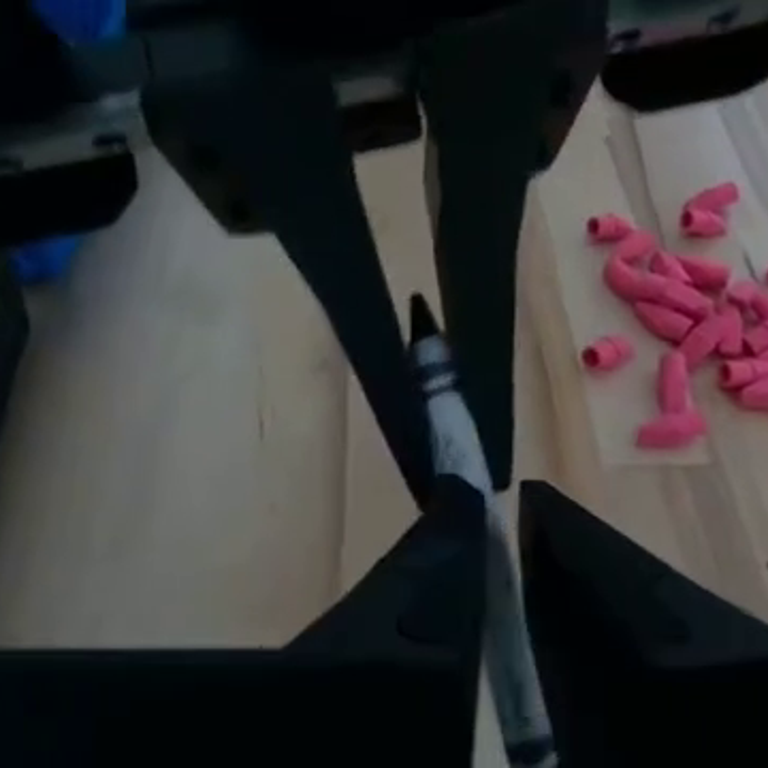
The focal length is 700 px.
<question>What is the distance that the fingertips are from the grey crayon? Reply in plain English.</question>
<answer>Approximately 0.013 m.</answer>
